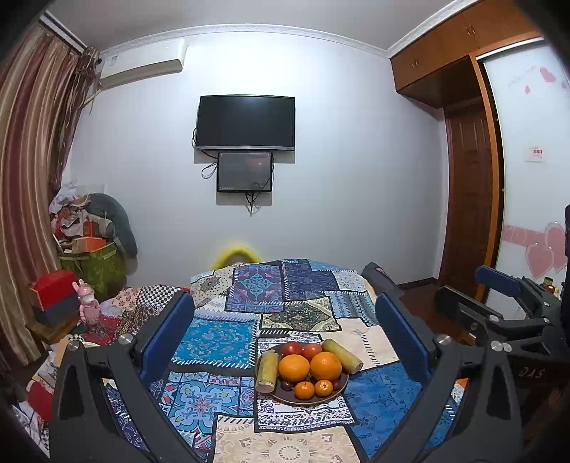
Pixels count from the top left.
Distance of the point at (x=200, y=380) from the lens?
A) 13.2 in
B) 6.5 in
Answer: A)
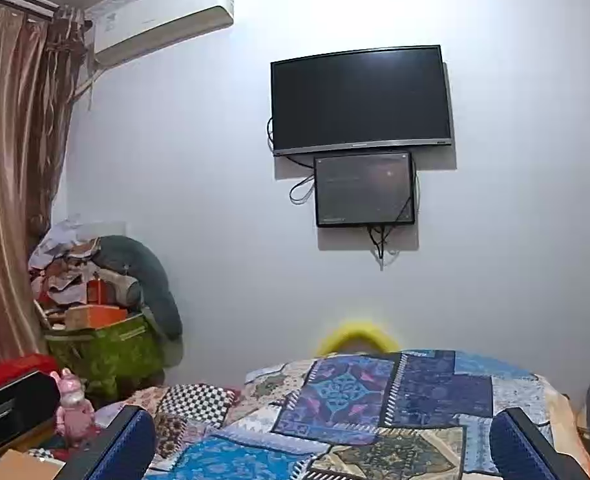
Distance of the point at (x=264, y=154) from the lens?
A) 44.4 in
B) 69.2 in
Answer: B)
